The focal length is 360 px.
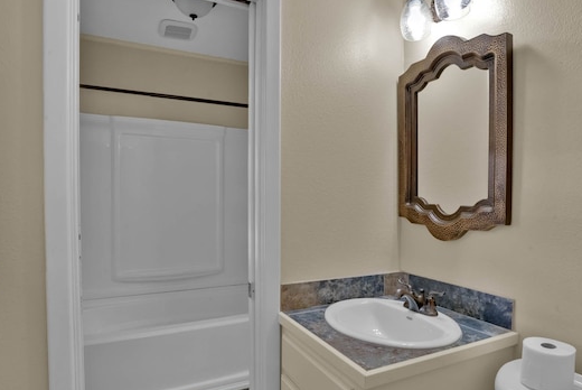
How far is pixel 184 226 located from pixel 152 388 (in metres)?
1.15

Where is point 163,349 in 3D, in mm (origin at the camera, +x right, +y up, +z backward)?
(-742, -902, -2184)

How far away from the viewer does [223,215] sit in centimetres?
302

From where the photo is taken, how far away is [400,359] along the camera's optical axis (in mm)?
1023

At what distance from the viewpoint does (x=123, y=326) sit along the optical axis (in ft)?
9.12

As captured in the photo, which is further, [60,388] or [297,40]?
[297,40]

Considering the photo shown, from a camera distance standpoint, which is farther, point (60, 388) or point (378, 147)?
point (378, 147)

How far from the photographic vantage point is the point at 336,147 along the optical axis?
1.56m

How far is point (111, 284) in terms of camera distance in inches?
108

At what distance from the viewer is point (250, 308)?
1.51 m

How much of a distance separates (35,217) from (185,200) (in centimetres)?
175

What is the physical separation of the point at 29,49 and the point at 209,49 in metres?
1.86

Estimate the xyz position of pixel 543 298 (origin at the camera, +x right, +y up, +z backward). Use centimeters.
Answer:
(81, -33, -114)

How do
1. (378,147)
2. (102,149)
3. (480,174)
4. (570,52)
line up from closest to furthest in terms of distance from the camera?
(570,52)
(480,174)
(378,147)
(102,149)

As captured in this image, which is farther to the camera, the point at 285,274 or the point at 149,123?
the point at 149,123

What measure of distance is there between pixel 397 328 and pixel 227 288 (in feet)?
6.34

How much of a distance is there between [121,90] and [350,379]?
2.50m

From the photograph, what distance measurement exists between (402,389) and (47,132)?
1.29m

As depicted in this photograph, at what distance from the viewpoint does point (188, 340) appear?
2244mm

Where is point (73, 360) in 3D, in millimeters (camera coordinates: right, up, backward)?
(-686, -522, -1190)

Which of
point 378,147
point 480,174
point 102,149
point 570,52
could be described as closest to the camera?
point 570,52

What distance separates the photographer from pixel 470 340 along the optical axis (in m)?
1.15

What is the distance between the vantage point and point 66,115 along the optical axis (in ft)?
3.84
